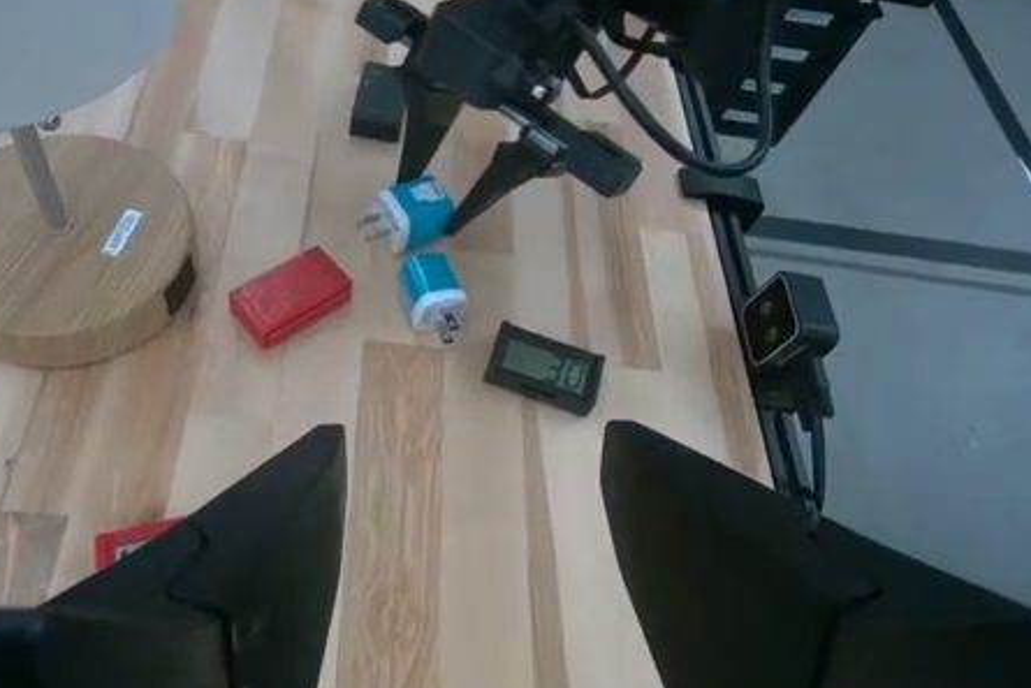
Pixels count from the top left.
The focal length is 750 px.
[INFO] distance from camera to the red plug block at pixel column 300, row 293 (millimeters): 425
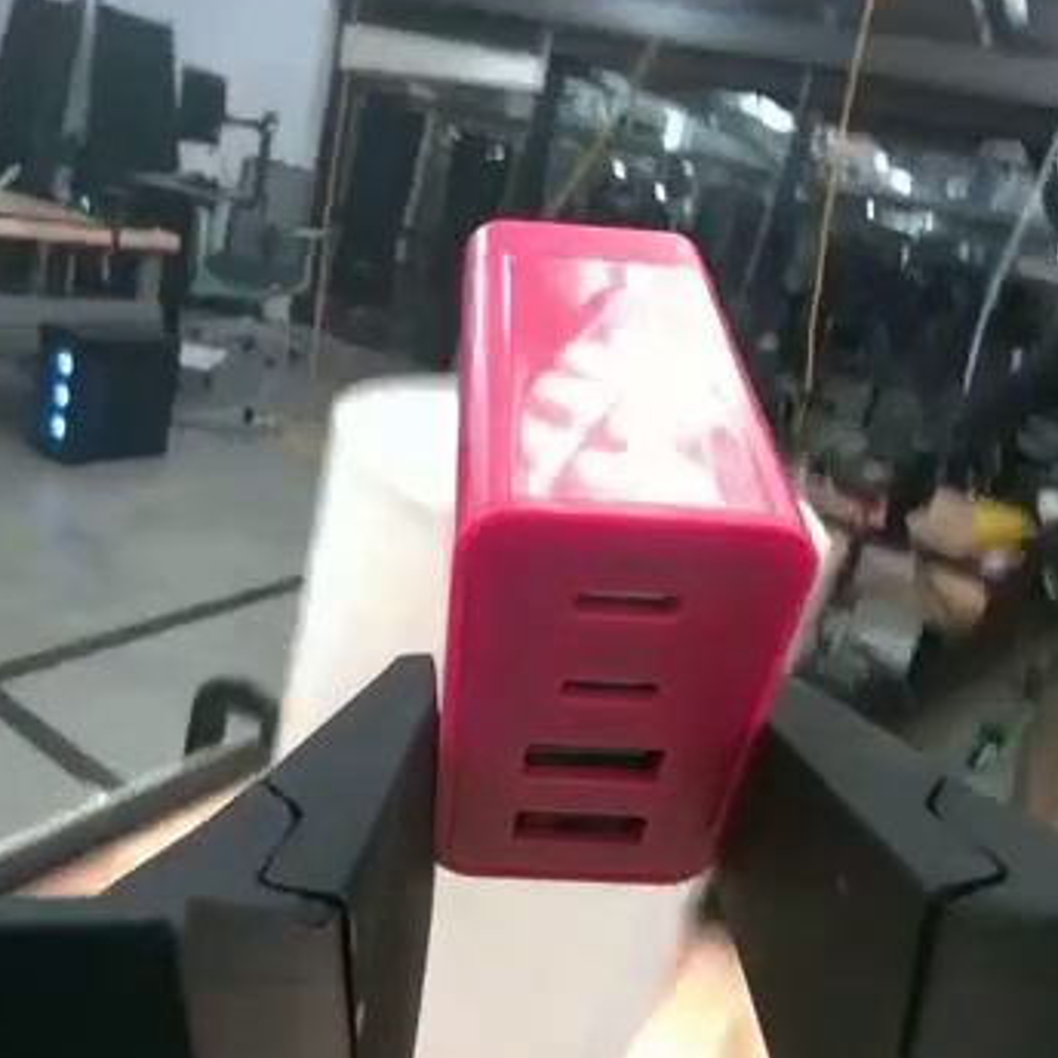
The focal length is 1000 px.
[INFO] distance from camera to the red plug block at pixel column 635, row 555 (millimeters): 73
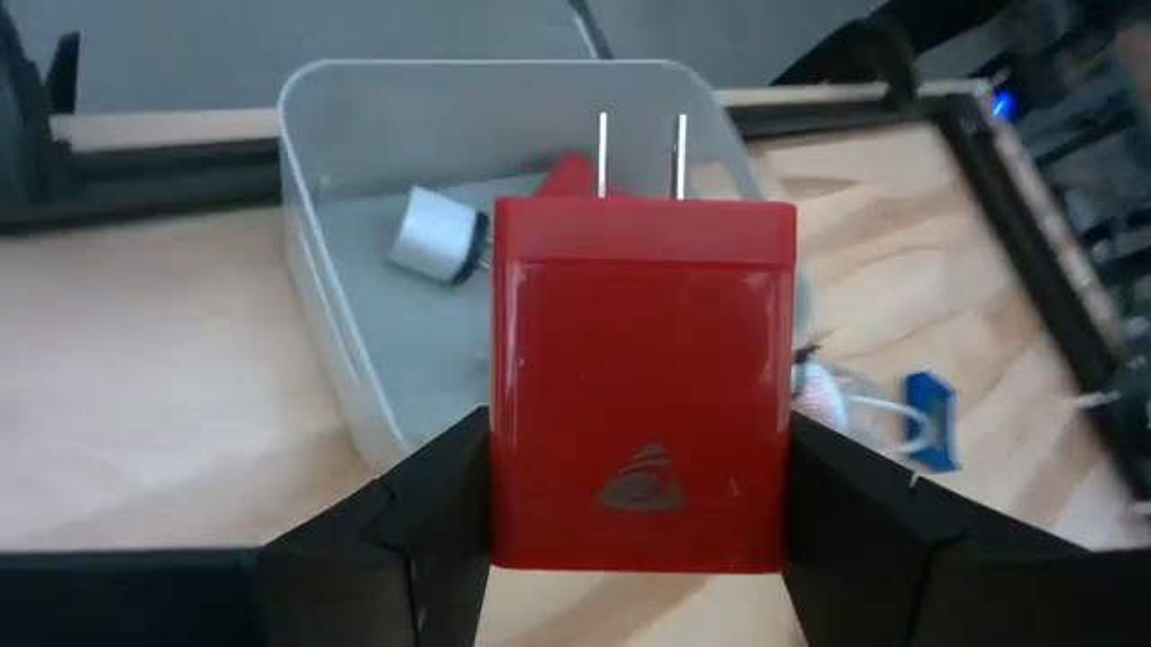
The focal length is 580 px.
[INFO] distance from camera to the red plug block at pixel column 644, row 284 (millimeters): 82
